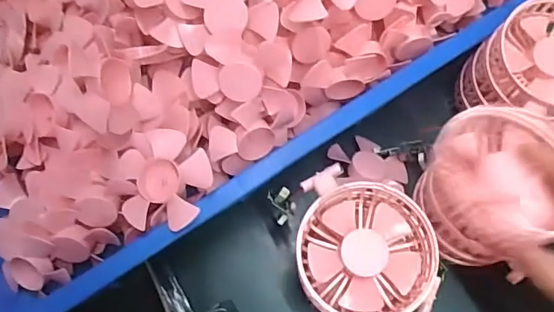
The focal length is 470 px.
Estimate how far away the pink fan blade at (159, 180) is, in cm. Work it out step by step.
Edges: (171, 129), (172, 231)
Real size: about 7.3 cm
Size in pixels = sqrt((172 - 171)^2 + (231 - 129)^2) = 102 px
Depth = focal length * real size / size in pixels = 470 * 7.3 / 102 = 33.6 cm
